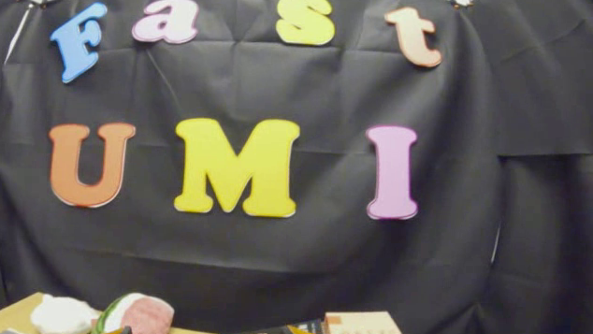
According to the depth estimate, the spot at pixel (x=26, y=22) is 77.2 centimetres from the camera.
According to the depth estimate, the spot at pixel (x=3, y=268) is 66.5 centimetres from the camera.
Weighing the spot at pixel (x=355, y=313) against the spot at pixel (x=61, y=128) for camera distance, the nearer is the spot at pixel (x=355, y=313).
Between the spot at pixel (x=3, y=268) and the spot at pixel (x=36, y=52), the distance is 103.1 centimetres.
